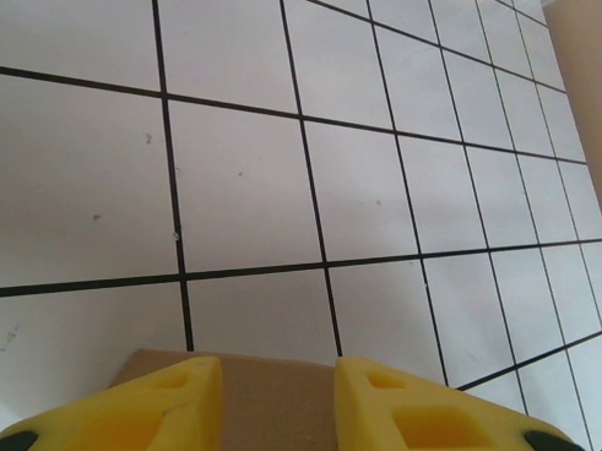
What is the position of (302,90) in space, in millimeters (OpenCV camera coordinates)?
(1, -94, 333)

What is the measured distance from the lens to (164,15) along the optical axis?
0.272 meters

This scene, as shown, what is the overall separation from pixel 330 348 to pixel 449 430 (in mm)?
229

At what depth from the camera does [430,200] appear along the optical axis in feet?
1.321

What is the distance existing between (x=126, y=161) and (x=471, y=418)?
0.689 feet

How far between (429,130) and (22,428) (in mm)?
406

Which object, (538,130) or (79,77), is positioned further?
(538,130)

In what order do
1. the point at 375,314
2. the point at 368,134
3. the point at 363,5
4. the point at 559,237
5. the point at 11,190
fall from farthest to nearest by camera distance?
the point at 559,237 > the point at 363,5 > the point at 368,134 > the point at 375,314 > the point at 11,190

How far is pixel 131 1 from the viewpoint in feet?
0.851

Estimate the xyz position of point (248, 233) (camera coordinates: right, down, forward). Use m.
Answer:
(-0.030, 0.004, 0.277)

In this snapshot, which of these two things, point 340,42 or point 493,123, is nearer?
point 340,42

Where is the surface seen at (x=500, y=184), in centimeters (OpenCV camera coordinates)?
(19.5, -4.1, 48.6)

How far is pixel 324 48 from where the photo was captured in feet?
1.177

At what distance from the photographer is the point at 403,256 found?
36.5 centimetres

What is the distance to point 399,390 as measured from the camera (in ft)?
0.259

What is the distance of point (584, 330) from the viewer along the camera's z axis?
0.529 m

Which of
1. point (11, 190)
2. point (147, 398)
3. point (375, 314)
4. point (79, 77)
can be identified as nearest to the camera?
point (147, 398)

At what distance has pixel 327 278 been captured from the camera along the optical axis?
311 mm

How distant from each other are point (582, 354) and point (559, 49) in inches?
17.26

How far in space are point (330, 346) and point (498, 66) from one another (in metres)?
0.406

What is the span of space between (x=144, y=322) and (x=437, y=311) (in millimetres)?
230

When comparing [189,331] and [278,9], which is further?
[278,9]

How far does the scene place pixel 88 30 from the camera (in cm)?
23.9
